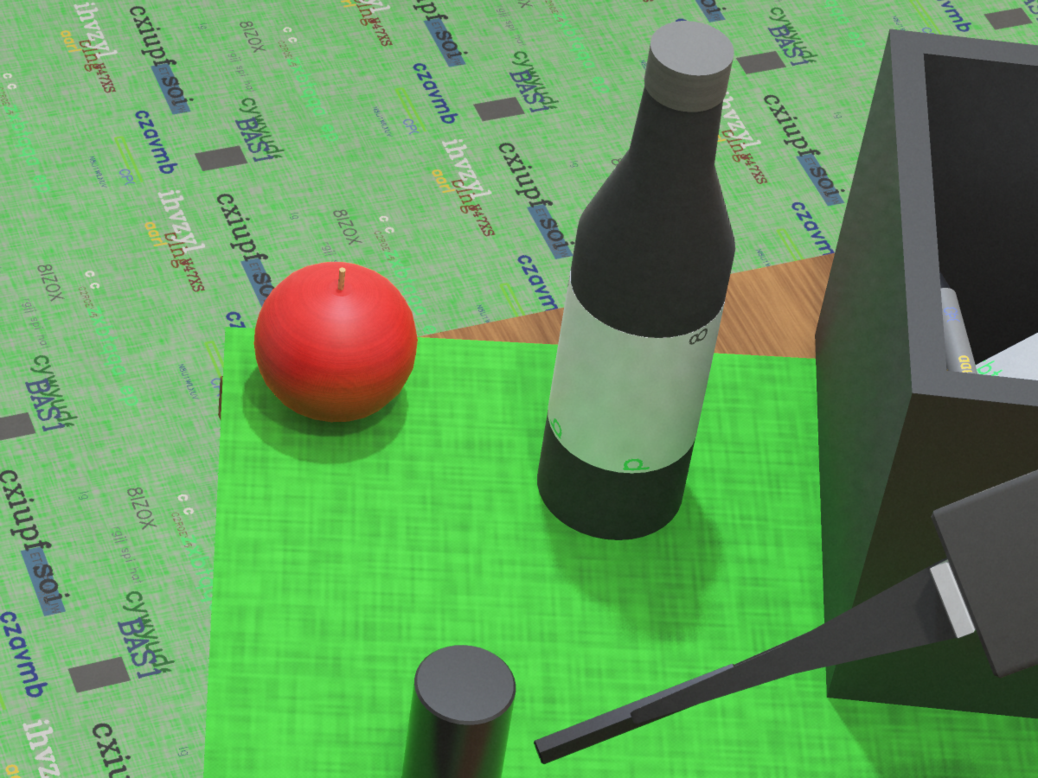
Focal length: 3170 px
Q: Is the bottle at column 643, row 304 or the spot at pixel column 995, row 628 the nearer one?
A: spot at pixel column 995, row 628
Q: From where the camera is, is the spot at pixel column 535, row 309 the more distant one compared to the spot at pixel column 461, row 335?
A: yes
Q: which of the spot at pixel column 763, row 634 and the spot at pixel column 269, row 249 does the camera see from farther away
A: spot at pixel column 269, row 249
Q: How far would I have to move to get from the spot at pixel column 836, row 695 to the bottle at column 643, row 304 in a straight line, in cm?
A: 17
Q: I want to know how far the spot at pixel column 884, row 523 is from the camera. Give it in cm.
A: 115
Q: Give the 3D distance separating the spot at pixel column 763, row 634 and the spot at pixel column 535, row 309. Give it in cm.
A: 145
